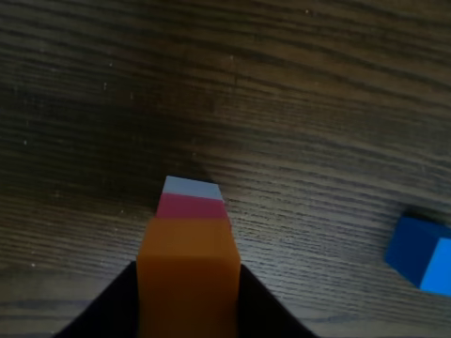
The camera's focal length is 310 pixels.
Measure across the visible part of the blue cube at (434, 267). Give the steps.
True span ≈ 3.1 cm
Endpoints: (425, 290), (450, 229)
Span in the image = √((450 − 425)² + (290 − 229)²) = 66 px
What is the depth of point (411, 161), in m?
0.150
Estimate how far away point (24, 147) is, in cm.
14.9
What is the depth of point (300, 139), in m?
0.148
